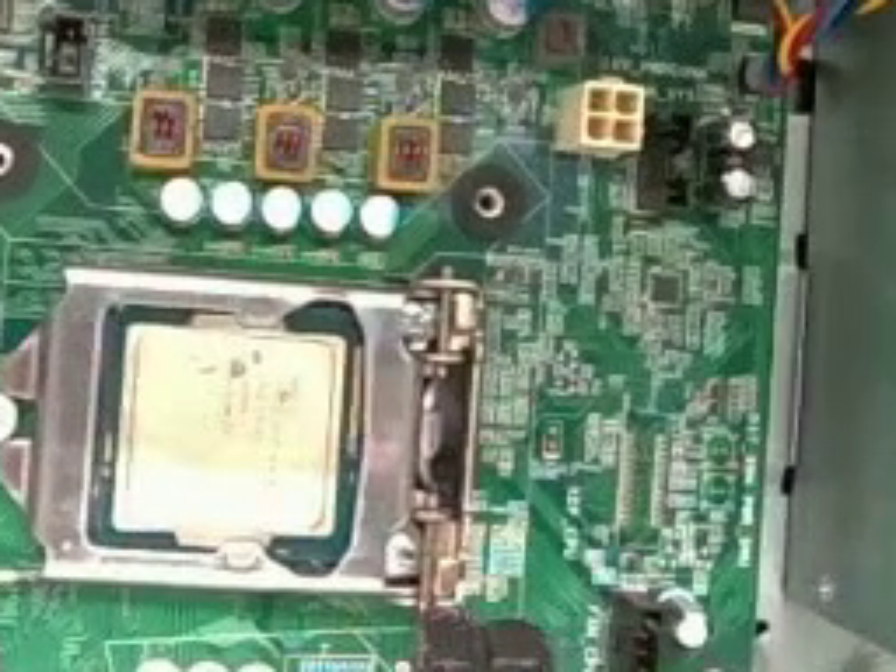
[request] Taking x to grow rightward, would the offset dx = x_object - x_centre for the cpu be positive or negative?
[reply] Negative
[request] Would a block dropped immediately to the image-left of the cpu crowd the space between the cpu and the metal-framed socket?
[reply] Yes
